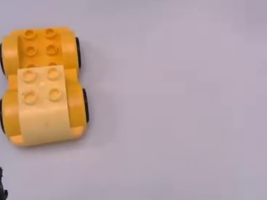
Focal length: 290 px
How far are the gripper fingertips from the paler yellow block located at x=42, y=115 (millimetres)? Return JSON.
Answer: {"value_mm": 115}
